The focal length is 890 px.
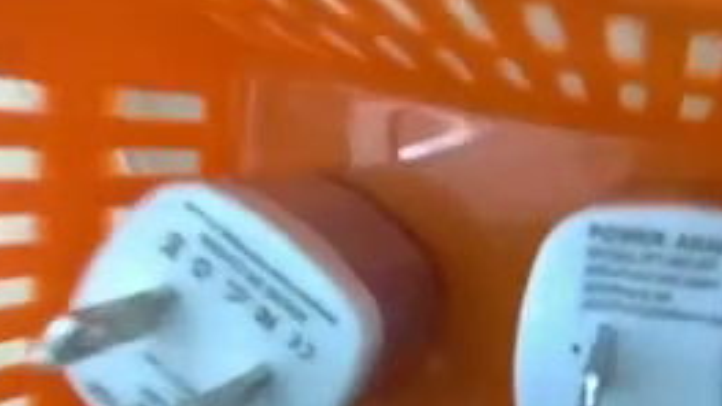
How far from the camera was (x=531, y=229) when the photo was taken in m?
0.12

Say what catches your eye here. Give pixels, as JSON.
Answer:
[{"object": "white-faced power adapter", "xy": [668, 360]}, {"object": "pronged plug", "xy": [237, 338]}]

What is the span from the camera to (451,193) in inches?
4.84

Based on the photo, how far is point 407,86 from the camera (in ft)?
0.39

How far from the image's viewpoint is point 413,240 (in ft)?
0.41

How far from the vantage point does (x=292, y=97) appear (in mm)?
130

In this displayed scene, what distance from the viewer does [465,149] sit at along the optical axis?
0.12 metres

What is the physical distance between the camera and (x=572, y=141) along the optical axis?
4.61 inches

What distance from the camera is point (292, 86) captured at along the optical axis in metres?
0.13
